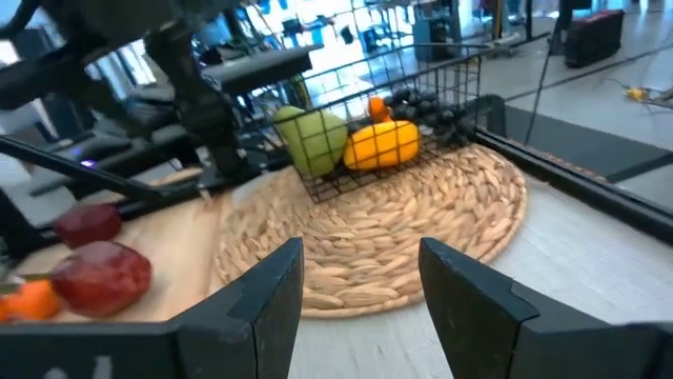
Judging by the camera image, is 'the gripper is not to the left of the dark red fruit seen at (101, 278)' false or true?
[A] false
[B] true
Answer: B
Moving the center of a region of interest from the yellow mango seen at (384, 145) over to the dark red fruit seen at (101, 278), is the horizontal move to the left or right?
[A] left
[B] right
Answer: A
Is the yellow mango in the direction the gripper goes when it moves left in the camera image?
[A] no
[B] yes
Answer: A
